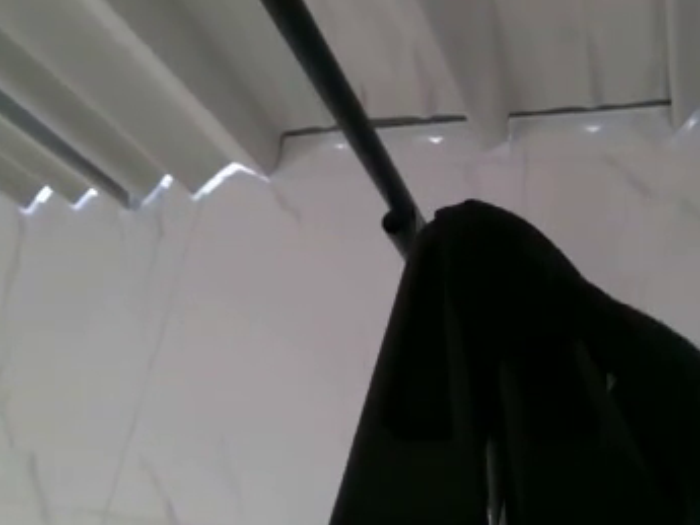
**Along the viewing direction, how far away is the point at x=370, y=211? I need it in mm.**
It's about 1454 mm away.

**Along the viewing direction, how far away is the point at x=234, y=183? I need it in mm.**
It's about 1638 mm away.

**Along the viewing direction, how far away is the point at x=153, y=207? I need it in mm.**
It's about 1694 mm away.

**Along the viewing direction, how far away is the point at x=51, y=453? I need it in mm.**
It's about 1482 mm away.

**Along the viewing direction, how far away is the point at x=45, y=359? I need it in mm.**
It's about 1607 mm away.

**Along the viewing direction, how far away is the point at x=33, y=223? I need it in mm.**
It's about 1821 mm away.

